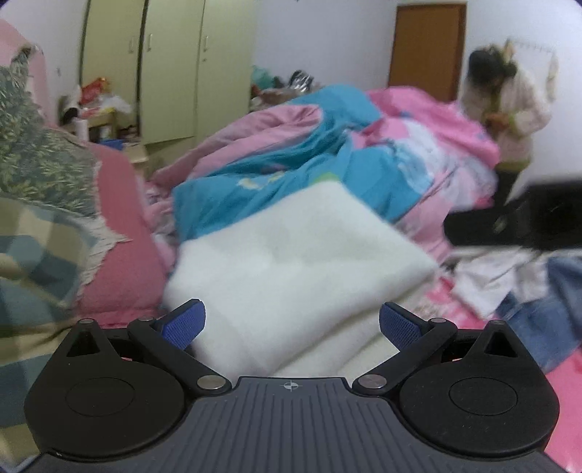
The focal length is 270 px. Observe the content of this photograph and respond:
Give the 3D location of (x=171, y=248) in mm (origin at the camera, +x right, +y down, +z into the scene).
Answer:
(-194, 16, 407)

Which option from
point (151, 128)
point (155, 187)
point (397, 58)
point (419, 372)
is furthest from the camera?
point (397, 58)

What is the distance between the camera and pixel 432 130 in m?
0.857

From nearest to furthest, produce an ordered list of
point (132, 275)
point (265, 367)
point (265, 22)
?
point (265, 367)
point (132, 275)
point (265, 22)

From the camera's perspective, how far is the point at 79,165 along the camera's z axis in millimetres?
385

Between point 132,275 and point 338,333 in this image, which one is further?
point 132,275

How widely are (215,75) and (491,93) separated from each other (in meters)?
1.511

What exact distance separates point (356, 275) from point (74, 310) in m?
0.314

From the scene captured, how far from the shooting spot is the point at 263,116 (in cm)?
50.6

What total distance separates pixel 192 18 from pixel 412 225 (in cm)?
152.1

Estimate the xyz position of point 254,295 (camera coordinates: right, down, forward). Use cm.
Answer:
(-2.9, 4.1, 19.4)

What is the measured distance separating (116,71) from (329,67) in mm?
1725

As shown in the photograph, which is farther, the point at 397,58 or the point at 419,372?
the point at 397,58

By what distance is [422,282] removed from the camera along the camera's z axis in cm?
20.1

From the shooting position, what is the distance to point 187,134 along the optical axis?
54.44 inches

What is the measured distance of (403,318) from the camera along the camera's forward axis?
10.3cm

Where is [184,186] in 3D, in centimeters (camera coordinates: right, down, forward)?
(-16.6, -7.9, 38.8)

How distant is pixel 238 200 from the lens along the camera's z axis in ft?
1.229

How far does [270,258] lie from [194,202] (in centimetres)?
20.2

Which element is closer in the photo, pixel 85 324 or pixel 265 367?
pixel 85 324

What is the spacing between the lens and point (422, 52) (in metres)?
1.903

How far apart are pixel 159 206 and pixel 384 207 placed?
372mm

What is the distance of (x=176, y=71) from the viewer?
3.831 feet
